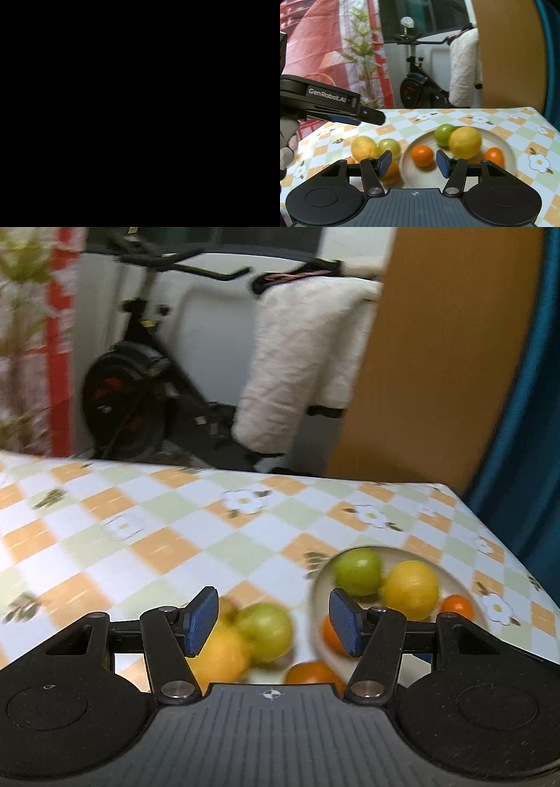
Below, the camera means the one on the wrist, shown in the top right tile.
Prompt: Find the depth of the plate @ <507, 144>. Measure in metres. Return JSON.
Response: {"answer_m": 0.191}

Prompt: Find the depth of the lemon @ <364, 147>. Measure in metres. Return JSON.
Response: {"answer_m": 0.233}

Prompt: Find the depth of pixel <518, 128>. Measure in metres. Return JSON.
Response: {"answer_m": 0.268}

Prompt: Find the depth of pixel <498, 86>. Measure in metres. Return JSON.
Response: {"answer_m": 0.473}

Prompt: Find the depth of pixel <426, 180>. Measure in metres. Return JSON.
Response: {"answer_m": 0.191}

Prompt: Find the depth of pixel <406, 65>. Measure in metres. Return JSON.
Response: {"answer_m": 1.596}

